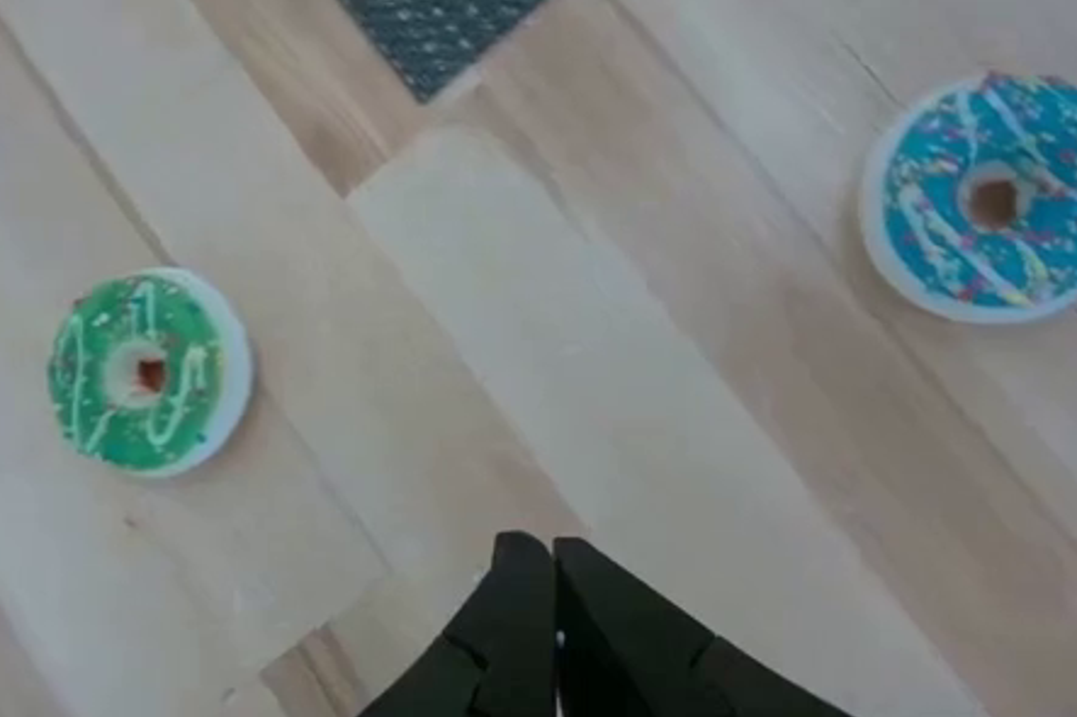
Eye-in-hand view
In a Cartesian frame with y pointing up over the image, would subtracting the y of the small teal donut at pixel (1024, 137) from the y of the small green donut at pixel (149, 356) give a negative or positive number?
negative

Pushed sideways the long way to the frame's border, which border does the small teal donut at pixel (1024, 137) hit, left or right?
left

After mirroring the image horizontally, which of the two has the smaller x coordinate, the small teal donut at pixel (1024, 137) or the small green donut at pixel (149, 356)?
the small teal donut

